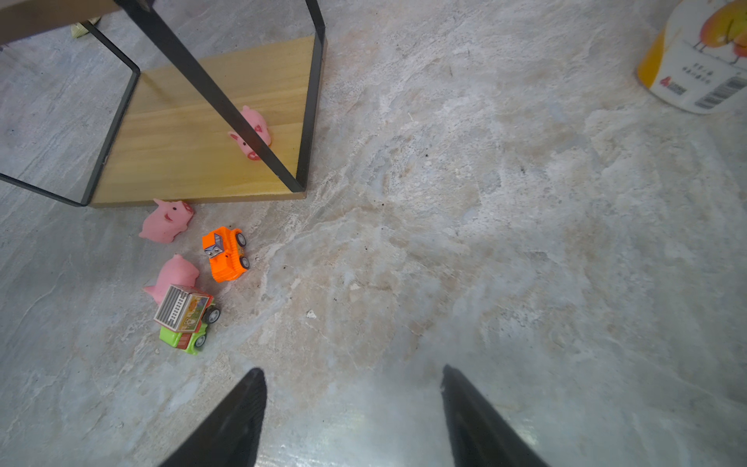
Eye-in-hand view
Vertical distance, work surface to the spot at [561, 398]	0 mm
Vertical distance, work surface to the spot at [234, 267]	15 mm
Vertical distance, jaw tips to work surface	111 mm
